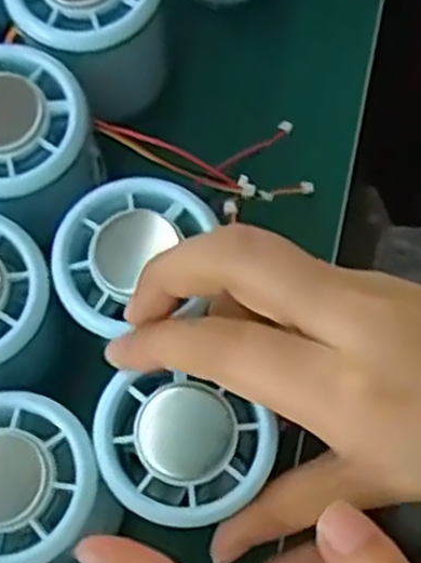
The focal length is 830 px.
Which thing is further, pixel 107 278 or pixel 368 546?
pixel 107 278

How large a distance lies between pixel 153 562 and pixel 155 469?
37mm

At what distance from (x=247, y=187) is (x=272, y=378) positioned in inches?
3.91

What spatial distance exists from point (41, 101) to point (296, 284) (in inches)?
5.00

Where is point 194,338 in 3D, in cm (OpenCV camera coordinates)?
(-0.4, 1.7, 23.9)

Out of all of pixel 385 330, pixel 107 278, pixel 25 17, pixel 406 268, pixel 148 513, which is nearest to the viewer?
pixel 385 330

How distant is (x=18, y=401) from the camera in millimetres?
265

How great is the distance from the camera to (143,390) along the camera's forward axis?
261 mm

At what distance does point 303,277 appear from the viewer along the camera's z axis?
0.229 m

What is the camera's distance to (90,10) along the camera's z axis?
31.4 cm

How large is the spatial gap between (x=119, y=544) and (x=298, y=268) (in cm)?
9.0

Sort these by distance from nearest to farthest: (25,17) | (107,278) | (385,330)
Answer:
(385,330), (107,278), (25,17)

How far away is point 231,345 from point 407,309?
1.97 inches

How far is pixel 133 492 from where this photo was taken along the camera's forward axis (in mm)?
252

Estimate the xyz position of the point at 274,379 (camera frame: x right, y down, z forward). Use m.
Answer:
(0.018, 0.028, 0.229)

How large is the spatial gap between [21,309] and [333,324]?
0.111 meters

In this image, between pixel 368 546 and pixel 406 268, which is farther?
pixel 406 268

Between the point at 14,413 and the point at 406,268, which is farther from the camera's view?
the point at 406,268

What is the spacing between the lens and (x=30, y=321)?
275 mm

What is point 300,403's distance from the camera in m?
0.227

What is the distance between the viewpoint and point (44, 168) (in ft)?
0.969

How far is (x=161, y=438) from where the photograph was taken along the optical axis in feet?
0.836

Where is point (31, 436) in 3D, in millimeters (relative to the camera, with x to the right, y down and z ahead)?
(-57, 49, 261)
